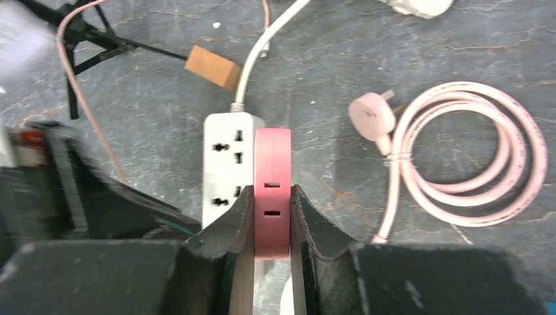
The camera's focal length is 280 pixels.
Question: If a cord tied at the lens exactly reached the white power strip at pixel [230, 127], would it be too short for the orange socket strip at pixel [273, 138]?
Answer: no

Question: Would it be correct to say the orange socket strip at pixel [273, 138] sits farther from the lens than the white power strip at pixel [230, 127]?
Answer: no

